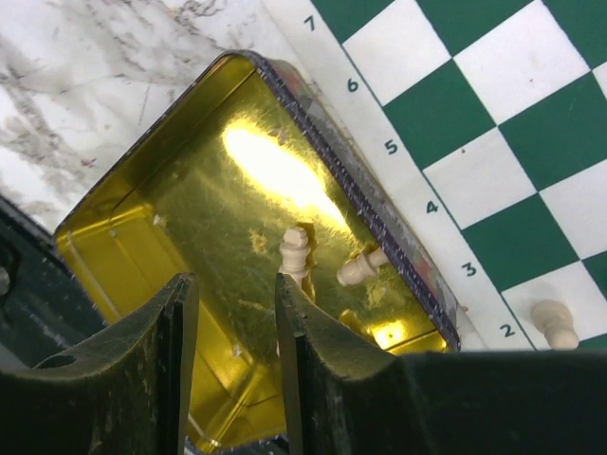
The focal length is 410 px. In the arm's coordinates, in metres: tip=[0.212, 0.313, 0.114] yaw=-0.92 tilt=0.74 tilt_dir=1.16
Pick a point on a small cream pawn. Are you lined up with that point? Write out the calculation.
Small cream pawn: at (553, 319)
Going straight down, the gripper lands at: (308, 227)
Offset right in the picture ≈ 0.117 m
Offset up in the picture ≈ -0.031 m
Picture right, in the arm's axes = (cos(yaw), sin(yaw)) = (cos(-0.92), sin(-0.92)) = (0.606, -0.796)
Picture up, in the arm's axes = (-sin(yaw), cos(yaw)) = (0.796, 0.606)
Move = offset right × picture right + offset up × picture up = 0.117 × (0.606, -0.796) + (-0.031) × (0.796, 0.606) = (0.046, -0.112) m
Goal = tip + move = (0.212, 0.313) + (0.046, -0.112) = (0.258, 0.201) m
Length of the move = √(0.046² + (-0.112)²) = 0.121 m
Lined up (within 0.02 m)? 0.121 ≥ 0.02, so no
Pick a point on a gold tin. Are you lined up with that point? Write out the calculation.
Gold tin: at (231, 174)
Going straight down, the gripper lands at: (308, 227)
Offset right in the picture ≈ -0.049 m
Offset up in the picture ≈ 0.027 m
Picture right, in the arm's axes = (cos(yaw), sin(yaw)) = (cos(-0.92), sin(-0.92)) = (0.606, -0.796)
Picture up, in the arm's axes = (-sin(yaw), cos(yaw)) = (0.796, 0.606)
Move = offset right × picture right + offset up × picture up = -0.049 × (0.606, -0.796) + 0.027 × (0.796, 0.606) = (-0.008, 0.055) m
Goal = tip + move = (0.212, 0.313) + (-0.008, 0.055) = (0.204, 0.368) m
Length of the move = √((-0.008)² + 0.055²) = 0.056 m
Lined up (within 0.02 m)? 0.056 ≥ 0.02, so no
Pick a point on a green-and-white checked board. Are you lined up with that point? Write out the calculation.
Green-and-white checked board: at (486, 92)
Going straight down, the gripper lands at: (308, 227)
Offset right in the picture ≈ 0.080 m
Offset up in the picture ≈ 0.069 m
Picture right, in the arm's axes = (cos(yaw), sin(yaw)) = (cos(-0.92), sin(-0.92)) = (0.606, -0.796)
Picture up, in the arm's axes = (-sin(yaw), cos(yaw)) = (0.796, 0.606)
Move = offset right × picture right + offset up × picture up = 0.080 × (0.606, -0.796) + 0.069 × (0.796, 0.606) = (0.103, -0.022) m
Goal = tip + move = (0.212, 0.313) + (0.103, -0.022) = (0.315, 0.291) m
Length of the move = √(0.103² + (-0.022)²) = 0.105 m
Lined up (within 0.02 m)? 0.105 ≥ 0.02, so no
